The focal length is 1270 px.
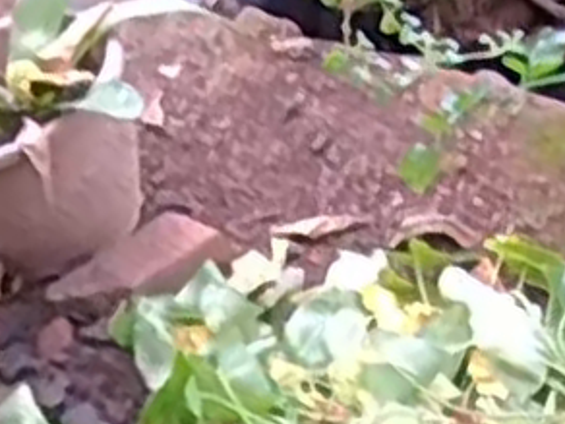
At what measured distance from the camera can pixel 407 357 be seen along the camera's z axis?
2.963 feet

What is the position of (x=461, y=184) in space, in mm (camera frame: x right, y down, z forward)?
(165, -25, 1167)

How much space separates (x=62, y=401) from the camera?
3.359ft

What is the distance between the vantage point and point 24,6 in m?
1.189

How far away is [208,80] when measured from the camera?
1367 mm

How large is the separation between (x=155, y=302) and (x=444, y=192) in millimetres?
293

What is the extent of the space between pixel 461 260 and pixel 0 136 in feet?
1.370

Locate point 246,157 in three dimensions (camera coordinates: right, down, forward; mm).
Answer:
(-35, -54, 1270)

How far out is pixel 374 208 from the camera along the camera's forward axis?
117.0 centimetres

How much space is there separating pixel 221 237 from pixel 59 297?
0.502ft

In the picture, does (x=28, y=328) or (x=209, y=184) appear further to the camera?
(x=209, y=184)

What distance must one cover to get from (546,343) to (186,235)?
350 millimetres

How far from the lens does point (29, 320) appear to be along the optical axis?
1.122m

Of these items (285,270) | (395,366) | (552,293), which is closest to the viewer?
(395,366)

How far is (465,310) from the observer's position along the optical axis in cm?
98.9

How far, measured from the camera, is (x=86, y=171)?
1.107m

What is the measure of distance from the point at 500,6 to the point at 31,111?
0.629m

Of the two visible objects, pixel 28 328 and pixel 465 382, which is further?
pixel 28 328

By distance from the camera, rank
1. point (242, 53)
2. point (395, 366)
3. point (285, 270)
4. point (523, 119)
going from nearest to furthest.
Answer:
point (395, 366) < point (285, 270) < point (523, 119) < point (242, 53)

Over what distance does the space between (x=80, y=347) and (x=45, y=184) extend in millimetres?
136

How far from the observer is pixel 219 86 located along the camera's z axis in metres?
1.356

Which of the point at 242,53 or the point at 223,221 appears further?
the point at 242,53

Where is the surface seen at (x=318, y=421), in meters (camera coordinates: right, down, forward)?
(0.026, 0.152, 0.933)
